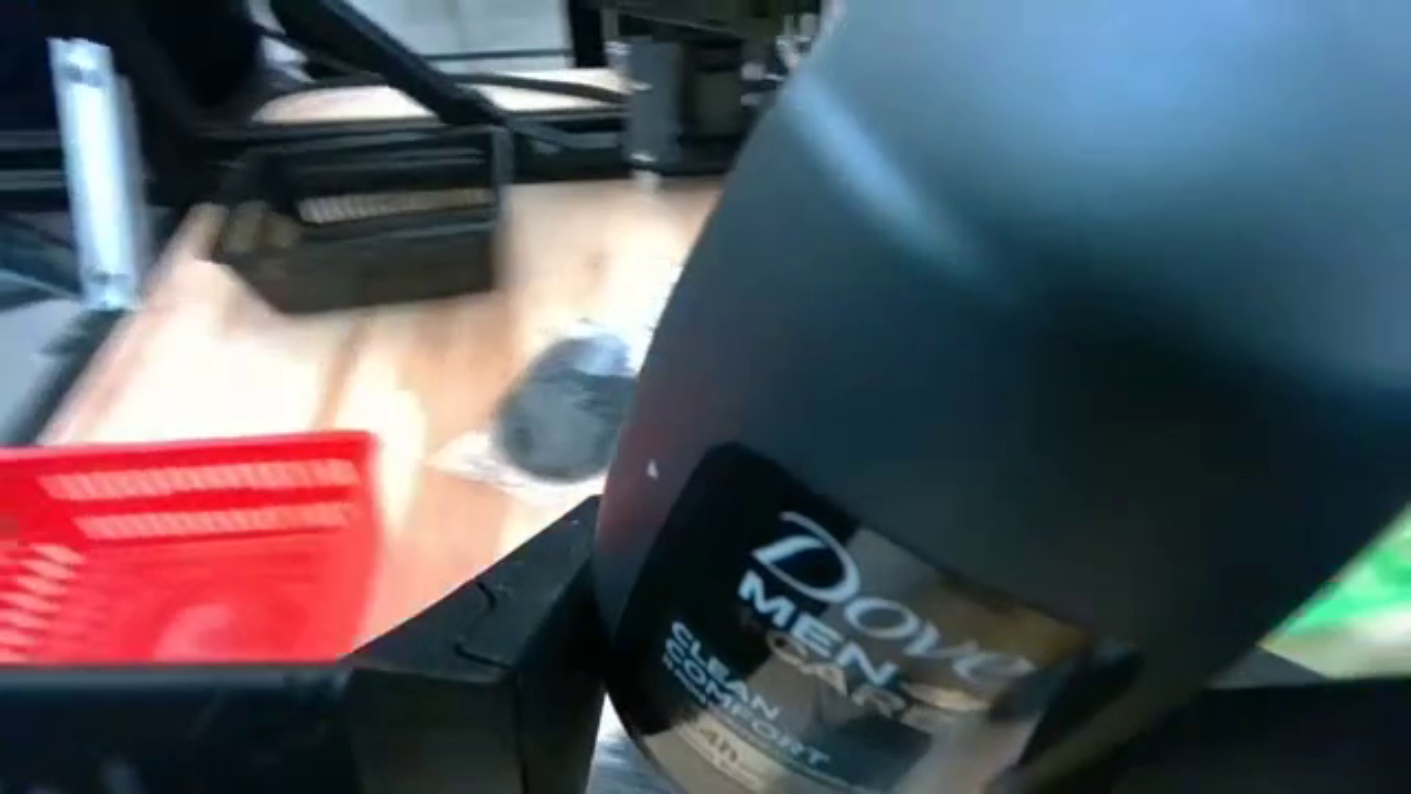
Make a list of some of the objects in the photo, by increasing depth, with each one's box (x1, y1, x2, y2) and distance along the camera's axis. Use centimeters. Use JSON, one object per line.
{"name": "red plastic basket", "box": [0, 432, 379, 664], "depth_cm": 30.4}
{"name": "black plastic basket", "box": [214, 128, 509, 313], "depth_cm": 47.8}

